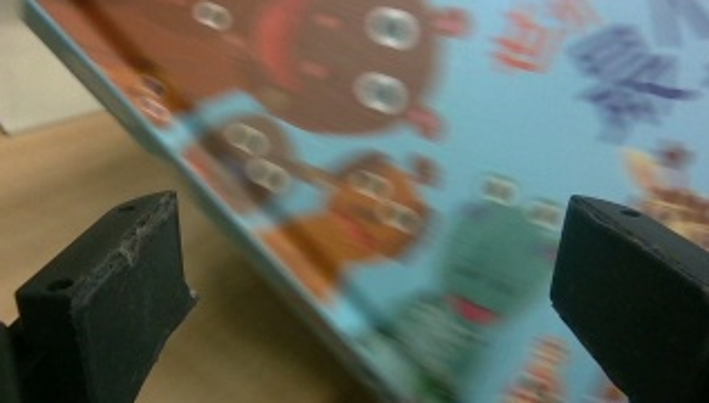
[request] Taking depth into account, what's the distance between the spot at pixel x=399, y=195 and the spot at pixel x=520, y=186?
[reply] 3 cm
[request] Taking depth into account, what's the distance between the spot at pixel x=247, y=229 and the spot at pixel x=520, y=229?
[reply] 8 cm
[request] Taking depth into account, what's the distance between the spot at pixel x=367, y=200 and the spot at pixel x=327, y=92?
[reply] 4 cm
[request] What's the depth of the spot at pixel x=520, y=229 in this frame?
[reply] 14 cm
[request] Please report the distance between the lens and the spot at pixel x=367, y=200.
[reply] 15 cm
